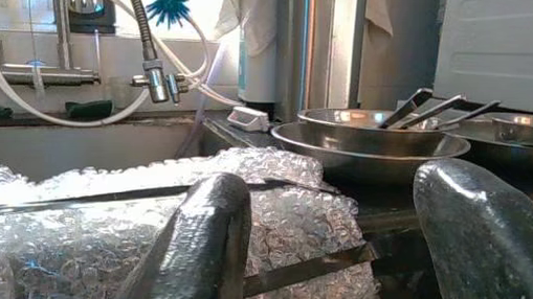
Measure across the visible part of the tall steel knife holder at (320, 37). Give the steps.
Real size ≈ 12.0 cm
Opposite edges: (277, 35), (362, 40)
Size in the image = √((362 − 277)² + (40 − 35)²) = 85 px
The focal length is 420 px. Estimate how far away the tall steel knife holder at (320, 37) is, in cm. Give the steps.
Depth = focal length × real size ÷ size in the image = 420 × 12.0 ÷ 85 = 59.3 cm
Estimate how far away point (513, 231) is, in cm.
6.4
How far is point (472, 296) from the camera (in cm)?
7.1
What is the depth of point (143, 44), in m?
0.533
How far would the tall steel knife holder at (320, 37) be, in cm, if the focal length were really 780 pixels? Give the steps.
Depth = focal length × real size ÷ size in the image = 780 × 12.0 ÷ 85 = 110.1 cm
